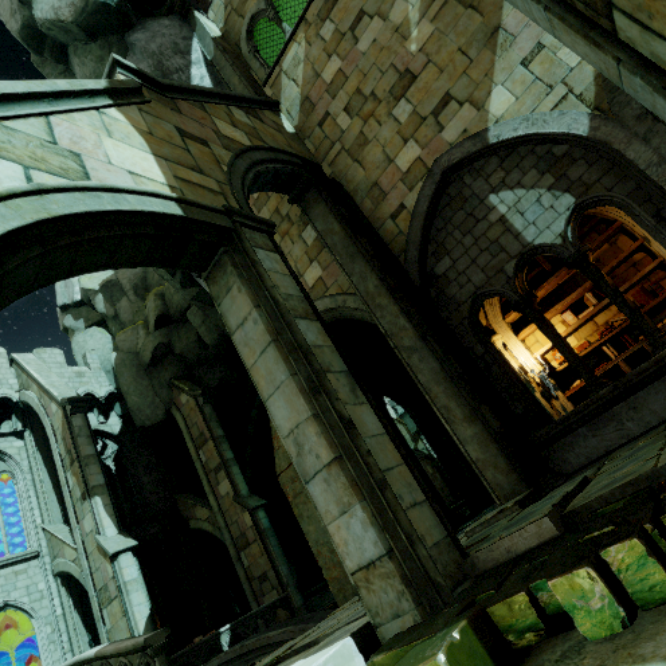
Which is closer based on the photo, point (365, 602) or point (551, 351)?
point (365, 602)

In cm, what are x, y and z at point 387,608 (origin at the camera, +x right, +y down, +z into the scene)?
(45, 229, 336)

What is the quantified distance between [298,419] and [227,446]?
58.5 feet

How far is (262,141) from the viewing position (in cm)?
830

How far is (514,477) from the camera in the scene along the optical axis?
572 centimetres

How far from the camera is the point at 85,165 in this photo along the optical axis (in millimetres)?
4243

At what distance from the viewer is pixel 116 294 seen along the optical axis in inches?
1080

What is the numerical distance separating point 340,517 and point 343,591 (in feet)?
18.1

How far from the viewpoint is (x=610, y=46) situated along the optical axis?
10.6ft

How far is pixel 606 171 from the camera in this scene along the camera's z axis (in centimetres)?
626

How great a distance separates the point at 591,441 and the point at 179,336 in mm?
21323

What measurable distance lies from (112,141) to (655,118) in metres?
6.77

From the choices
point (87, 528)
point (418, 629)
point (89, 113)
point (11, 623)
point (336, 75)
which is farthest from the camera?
point (11, 623)

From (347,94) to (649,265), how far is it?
23.4ft

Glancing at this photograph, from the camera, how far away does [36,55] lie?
13.6m

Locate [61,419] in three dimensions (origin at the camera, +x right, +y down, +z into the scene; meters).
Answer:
(-10.94, 3.59, 17.58)

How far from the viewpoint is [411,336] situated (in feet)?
22.8

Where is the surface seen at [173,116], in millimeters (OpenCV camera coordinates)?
(-2217, -3003, 6420)

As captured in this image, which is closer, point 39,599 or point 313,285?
point 313,285

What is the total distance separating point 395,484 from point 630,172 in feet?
18.2

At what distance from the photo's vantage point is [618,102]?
614cm

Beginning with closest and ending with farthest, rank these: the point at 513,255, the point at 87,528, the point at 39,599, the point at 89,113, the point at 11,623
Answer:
1. the point at 89,113
2. the point at 513,255
3. the point at 87,528
4. the point at 39,599
5. the point at 11,623

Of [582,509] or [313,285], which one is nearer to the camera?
[582,509]
